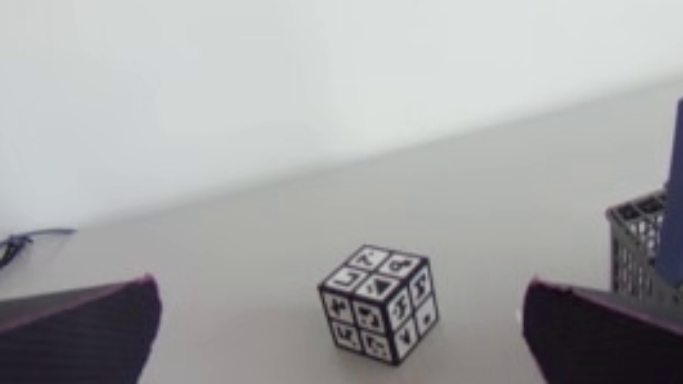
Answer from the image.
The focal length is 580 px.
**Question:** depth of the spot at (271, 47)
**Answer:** Estimated at 27.8 in.

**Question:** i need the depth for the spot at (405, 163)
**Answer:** 28.8 in.

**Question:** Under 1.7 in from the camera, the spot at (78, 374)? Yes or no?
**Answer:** no

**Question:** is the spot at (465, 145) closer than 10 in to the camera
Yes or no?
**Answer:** no

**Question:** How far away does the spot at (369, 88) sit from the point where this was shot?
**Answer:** I'd say 29.3 in.

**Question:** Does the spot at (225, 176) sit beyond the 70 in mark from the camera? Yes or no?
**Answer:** no

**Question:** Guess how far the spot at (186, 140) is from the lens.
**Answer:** I'd estimate 29.3 in.

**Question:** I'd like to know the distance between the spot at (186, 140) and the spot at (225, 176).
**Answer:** Close to 2.8 in.

